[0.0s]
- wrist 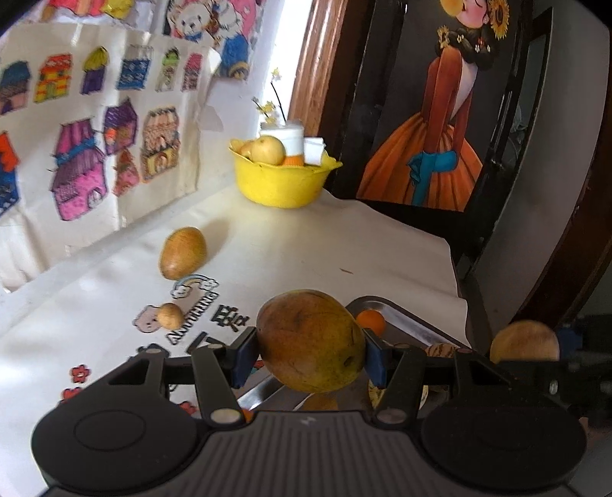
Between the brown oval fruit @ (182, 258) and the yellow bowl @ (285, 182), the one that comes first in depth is the brown oval fruit.
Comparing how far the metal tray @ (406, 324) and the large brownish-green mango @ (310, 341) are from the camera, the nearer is the large brownish-green mango.
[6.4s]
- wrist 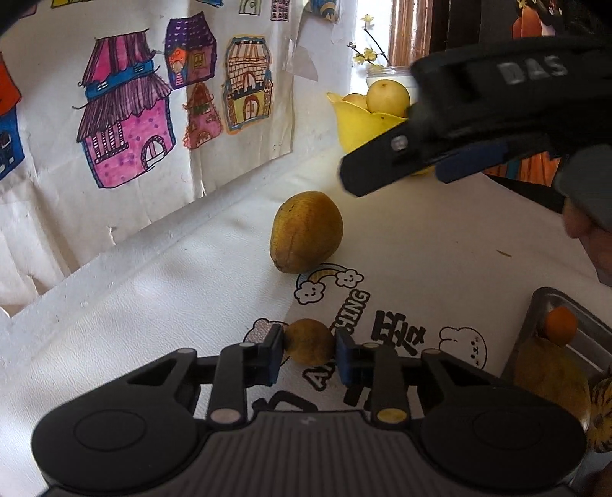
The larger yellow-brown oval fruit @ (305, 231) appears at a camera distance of 197 mm.
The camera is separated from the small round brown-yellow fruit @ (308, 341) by 144 mm.
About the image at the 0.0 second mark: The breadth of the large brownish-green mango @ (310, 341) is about 48 mm.
